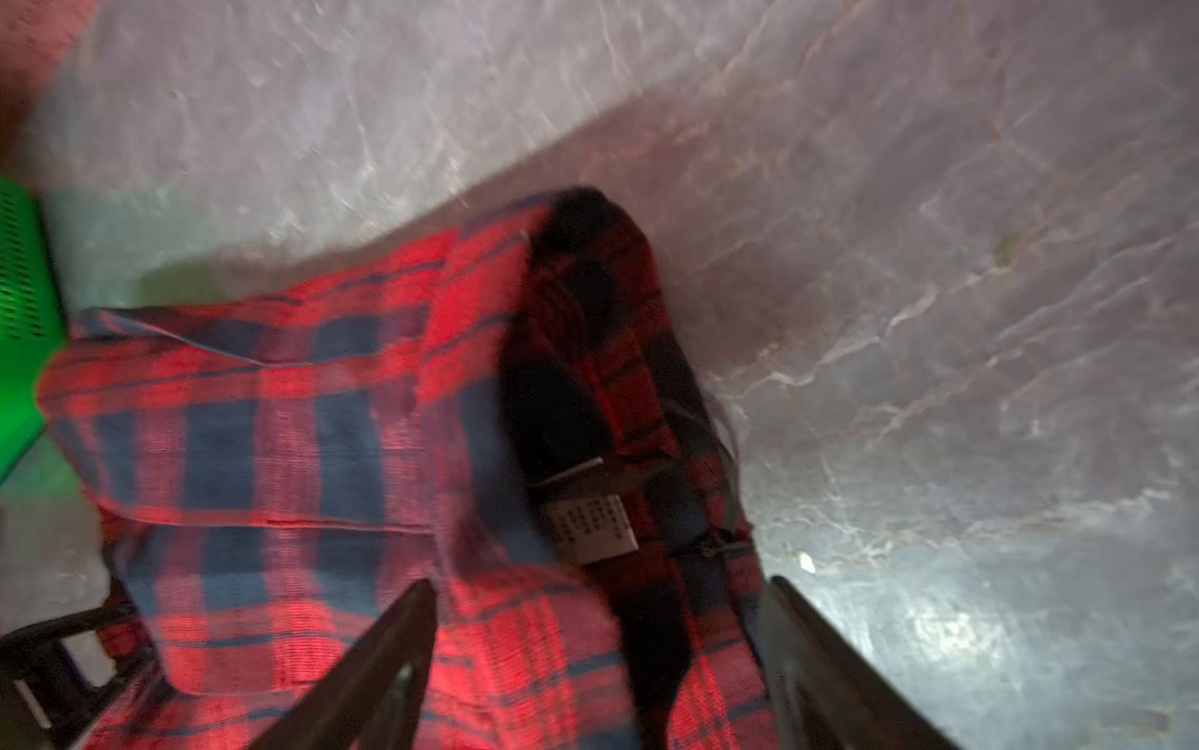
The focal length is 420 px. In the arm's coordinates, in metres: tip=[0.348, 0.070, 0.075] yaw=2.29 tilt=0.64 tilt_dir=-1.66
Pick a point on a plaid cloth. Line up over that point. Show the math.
Plaid cloth: pixel (310, 441)
Where the gripper would land: (667, 512)
Gap right in the image ~ -0.118 m
Gap up in the image ~ 0.023 m
Image right, in the arm's axes = (cos(yaw), sin(yaw)) = (cos(2.29), sin(2.29)) = (-0.659, 0.752)
Image up, in the arm's axes = (-sin(yaw), cos(yaw)) = (-0.752, -0.659)
Move = gap right * image right + gap up * image up = -0.118 * (-0.659, 0.752) + 0.023 * (-0.752, -0.659) = (0.060, -0.104) m
Target = tip + move = (0.348, 0.070) + (0.060, -0.104) = (0.408, -0.034) m
Distance to move = sqrt(0.060**2 + (-0.104)**2) = 0.120 m
Lined up before moving (within 0.02 m)? 0.120 >= 0.02, so no
